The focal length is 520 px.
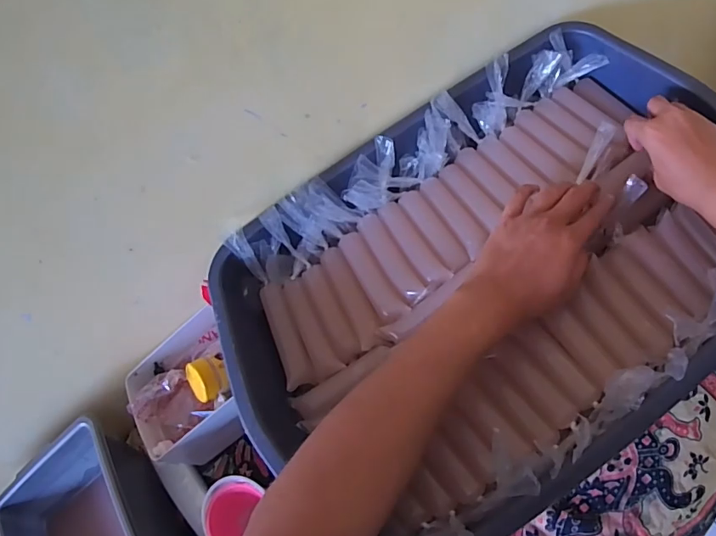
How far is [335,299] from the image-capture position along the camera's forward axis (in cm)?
50.2

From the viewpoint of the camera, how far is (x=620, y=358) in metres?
0.381

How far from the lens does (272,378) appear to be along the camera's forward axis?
473 millimetres

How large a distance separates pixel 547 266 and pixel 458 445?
161mm

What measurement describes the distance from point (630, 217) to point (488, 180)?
146 mm

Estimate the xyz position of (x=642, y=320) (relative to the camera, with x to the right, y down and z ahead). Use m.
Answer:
(0.233, 0.048, 0.386)

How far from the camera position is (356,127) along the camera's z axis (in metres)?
0.488

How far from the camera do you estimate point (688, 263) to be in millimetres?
391

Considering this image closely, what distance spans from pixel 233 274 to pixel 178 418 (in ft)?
0.658

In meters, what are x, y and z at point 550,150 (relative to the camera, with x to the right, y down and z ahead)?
(0.190, -0.118, 0.485)

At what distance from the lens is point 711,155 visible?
1.085 ft

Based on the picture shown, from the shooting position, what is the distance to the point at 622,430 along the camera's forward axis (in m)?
0.311

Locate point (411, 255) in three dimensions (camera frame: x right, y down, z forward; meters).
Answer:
(0.051, -0.012, 0.497)

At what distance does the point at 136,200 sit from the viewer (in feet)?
1.442

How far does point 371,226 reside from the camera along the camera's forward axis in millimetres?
523

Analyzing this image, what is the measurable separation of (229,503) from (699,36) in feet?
2.977

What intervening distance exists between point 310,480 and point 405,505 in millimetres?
114
